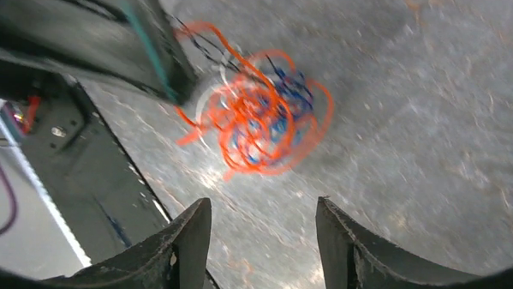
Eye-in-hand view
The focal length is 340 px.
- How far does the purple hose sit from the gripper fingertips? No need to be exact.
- Approximately 42 cm.
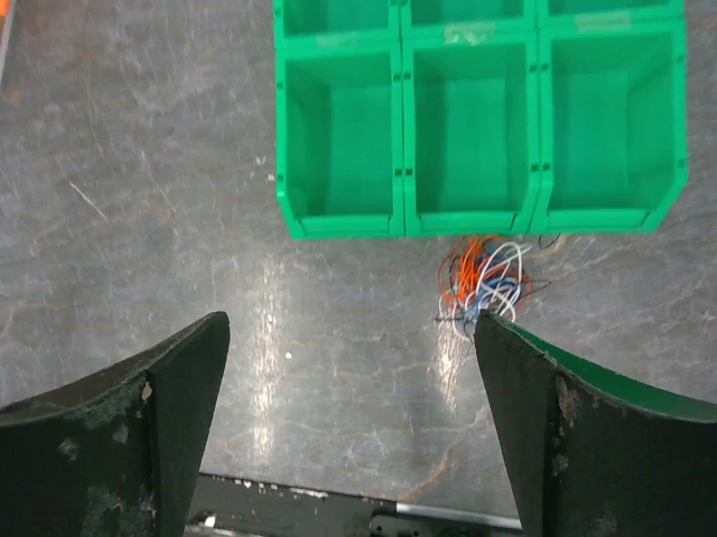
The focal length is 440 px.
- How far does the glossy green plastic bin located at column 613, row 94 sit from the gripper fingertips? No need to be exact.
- Approximately 45 cm.
